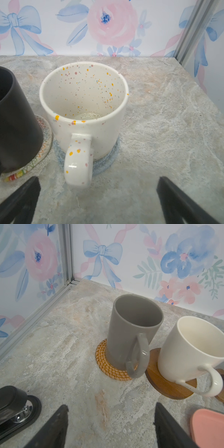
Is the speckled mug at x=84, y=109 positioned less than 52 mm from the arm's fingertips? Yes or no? no
